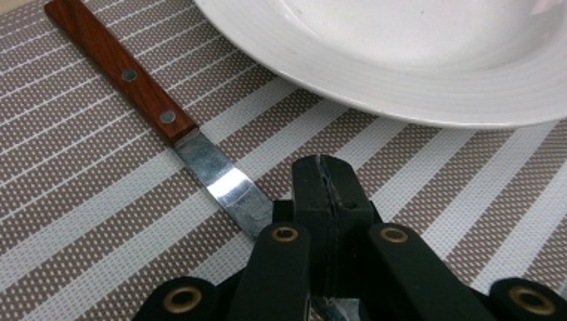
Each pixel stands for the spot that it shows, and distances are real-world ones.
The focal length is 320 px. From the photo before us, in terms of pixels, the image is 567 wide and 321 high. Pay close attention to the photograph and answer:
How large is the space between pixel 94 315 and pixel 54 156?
6.3 centimetres

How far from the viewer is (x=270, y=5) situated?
130 mm

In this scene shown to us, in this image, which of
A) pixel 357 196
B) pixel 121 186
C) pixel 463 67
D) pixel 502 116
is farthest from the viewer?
pixel 463 67

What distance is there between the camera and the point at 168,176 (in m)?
0.12

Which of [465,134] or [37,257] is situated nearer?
[37,257]

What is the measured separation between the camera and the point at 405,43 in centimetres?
15.3

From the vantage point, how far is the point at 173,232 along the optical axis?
0.12 metres

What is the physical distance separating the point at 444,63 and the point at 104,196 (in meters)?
0.15

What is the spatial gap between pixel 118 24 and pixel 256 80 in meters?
0.07

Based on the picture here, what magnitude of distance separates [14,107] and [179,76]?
67mm

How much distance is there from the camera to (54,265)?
10.8 centimetres

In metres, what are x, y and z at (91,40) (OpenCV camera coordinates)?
(-0.083, -0.052, 0.142)

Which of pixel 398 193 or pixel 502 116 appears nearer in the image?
pixel 502 116

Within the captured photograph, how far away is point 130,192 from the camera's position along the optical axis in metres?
0.12

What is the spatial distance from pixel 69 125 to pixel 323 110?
105 millimetres

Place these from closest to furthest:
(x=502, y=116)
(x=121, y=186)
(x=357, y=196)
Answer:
1. (x=357, y=196)
2. (x=502, y=116)
3. (x=121, y=186)

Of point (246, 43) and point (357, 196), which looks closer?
point (357, 196)

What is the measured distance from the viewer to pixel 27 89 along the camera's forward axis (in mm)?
138

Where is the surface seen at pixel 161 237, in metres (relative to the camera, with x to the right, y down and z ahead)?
(-0.043, 0.027, 0.114)

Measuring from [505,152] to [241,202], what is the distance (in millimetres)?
114

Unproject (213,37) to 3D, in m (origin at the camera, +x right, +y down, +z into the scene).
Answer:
(-0.034, -0.059, 0.157)

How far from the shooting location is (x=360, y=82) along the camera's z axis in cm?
10.7

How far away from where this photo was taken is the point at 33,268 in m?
0.11
